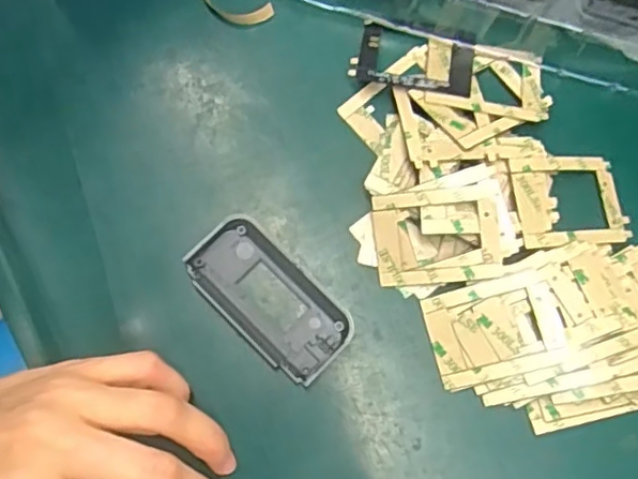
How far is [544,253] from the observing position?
0.924 feet

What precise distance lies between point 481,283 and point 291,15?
15.4 cm

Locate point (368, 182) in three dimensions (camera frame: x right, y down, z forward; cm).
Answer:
(2.2, -2.5, 29.0)

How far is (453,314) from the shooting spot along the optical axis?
0.935 ft

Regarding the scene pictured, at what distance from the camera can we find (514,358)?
0.277m

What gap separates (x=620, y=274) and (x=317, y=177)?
0.449ft

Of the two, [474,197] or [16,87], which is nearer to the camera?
[474,197]

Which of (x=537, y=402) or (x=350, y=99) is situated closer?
(x=537, y=402)

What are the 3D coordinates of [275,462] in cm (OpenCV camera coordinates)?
(-1.8, 9.3, 27.5)

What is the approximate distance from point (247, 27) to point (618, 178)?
0.606ft

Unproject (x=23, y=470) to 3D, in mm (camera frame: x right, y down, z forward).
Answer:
(-100, 78, 219)

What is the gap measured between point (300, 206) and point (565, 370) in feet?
0.434

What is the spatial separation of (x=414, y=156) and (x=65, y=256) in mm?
161

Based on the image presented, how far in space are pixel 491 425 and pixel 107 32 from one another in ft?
0.839

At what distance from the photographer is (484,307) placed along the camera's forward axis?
0.282m

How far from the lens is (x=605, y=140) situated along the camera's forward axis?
0.307 metres

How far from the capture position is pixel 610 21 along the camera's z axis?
12.30 inches

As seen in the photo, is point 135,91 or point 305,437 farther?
point 135,91

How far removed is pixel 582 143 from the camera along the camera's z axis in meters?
0.304

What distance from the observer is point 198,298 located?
0.949 ft

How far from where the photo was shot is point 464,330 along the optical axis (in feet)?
0.930
